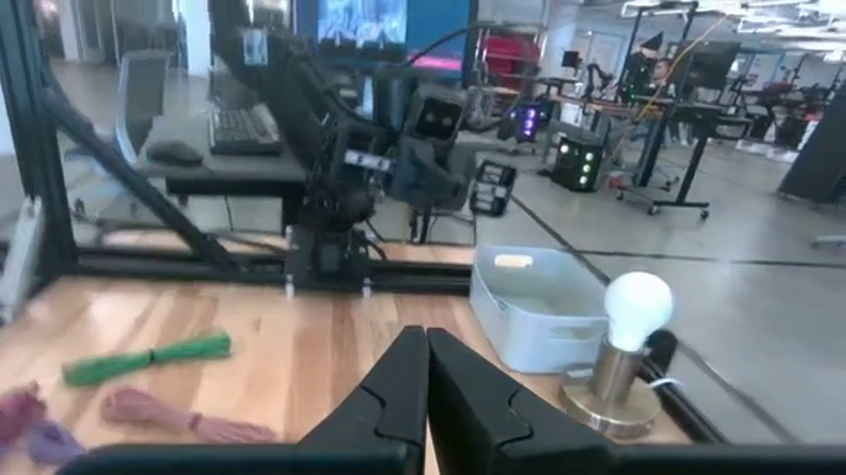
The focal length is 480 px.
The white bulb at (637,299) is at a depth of 442 mm.
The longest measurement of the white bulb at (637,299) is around 77 mm.
